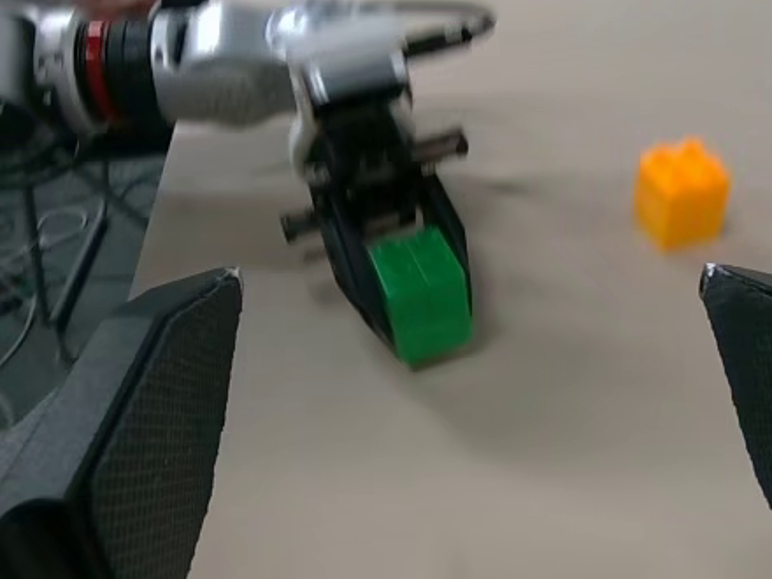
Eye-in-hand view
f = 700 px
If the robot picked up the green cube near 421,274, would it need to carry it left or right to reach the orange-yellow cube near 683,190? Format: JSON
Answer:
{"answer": "right"}
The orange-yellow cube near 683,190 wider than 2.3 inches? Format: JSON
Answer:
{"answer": false}
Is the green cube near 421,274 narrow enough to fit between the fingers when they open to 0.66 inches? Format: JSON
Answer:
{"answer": false}
